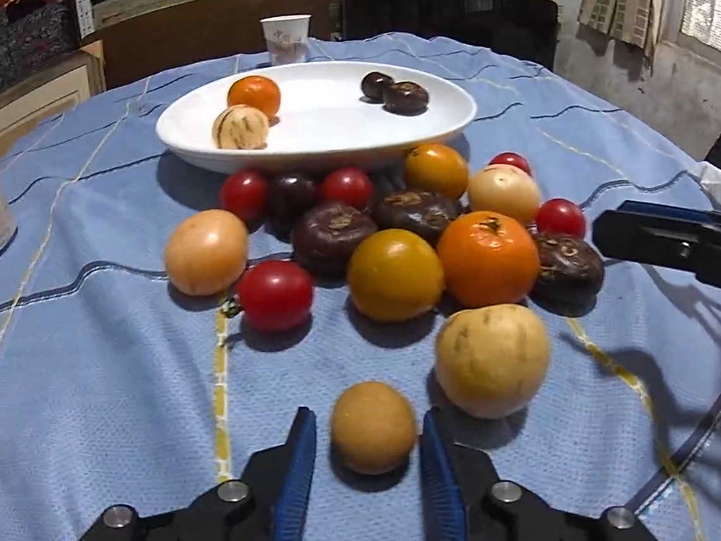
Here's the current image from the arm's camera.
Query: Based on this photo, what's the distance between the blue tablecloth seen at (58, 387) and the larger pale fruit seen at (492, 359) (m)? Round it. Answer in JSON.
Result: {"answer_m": 0.18}
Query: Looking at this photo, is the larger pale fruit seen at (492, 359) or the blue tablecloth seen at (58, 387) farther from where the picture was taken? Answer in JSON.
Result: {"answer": "blue tablecloth"}
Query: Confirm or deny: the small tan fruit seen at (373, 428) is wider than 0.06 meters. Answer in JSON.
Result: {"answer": false}
